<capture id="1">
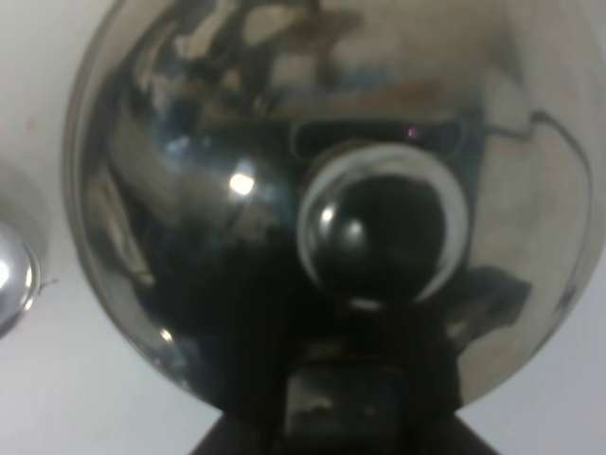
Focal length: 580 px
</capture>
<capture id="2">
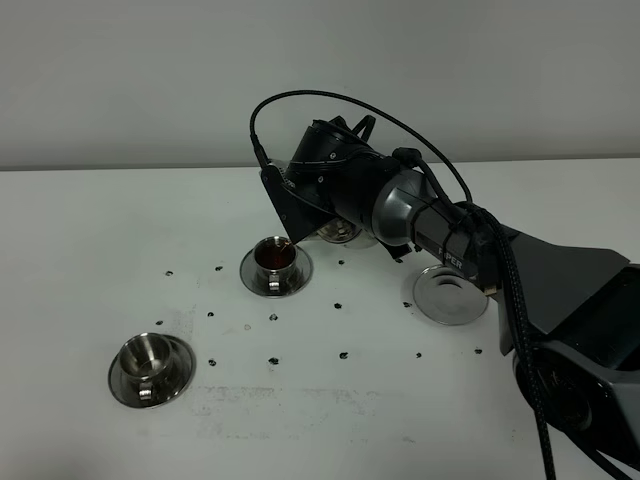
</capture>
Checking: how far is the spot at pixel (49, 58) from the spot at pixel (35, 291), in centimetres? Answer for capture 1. 8.1 cm
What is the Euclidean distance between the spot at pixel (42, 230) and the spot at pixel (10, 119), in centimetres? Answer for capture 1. 3.8 cm
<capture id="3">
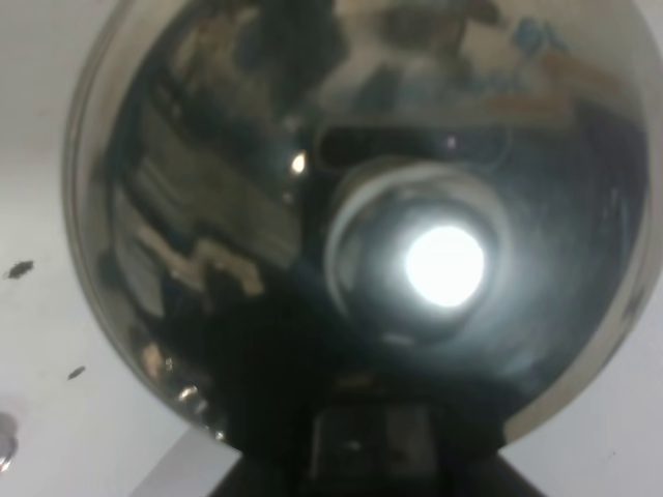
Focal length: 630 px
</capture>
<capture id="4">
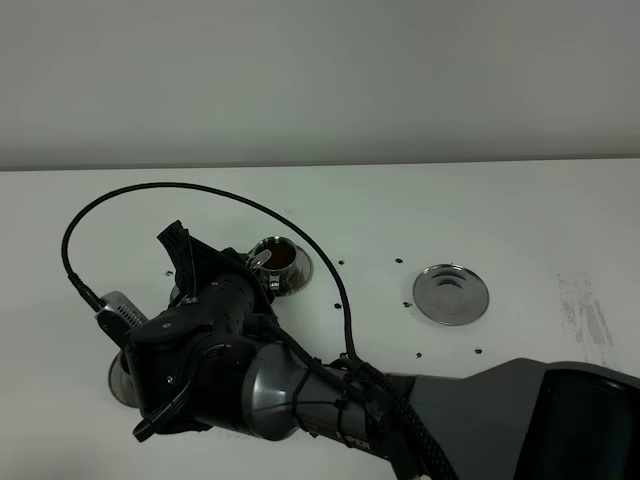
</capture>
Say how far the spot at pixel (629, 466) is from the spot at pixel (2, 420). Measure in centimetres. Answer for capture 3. 40.7 cm
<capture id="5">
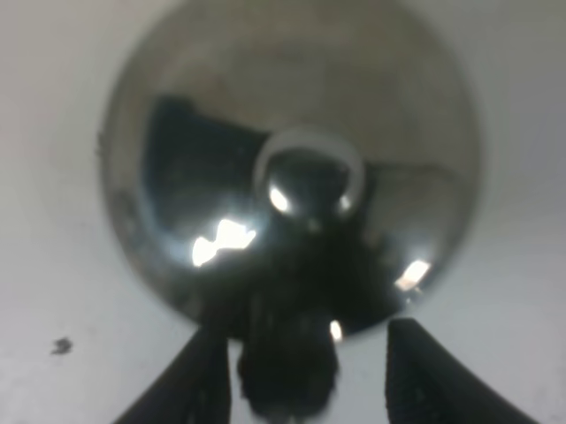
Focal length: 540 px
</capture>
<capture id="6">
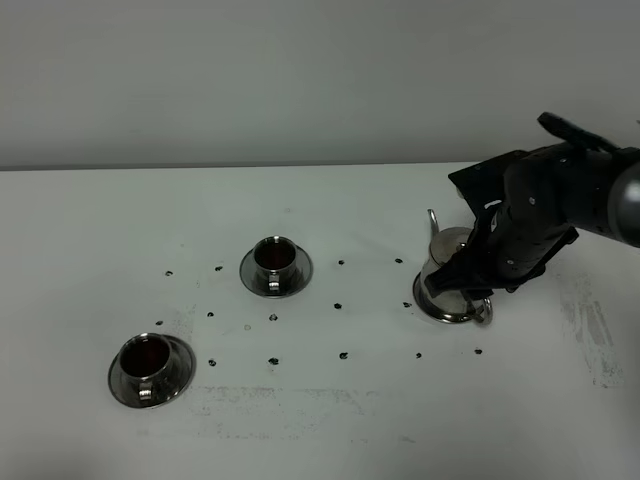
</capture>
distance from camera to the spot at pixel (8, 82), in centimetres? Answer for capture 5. 18.9 cm
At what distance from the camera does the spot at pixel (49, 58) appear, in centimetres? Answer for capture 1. 18.7 cm
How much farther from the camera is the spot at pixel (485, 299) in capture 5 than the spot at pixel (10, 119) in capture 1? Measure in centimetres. 3.1 cm
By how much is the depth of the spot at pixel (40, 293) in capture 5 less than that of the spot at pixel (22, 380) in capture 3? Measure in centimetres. 10.4 cm
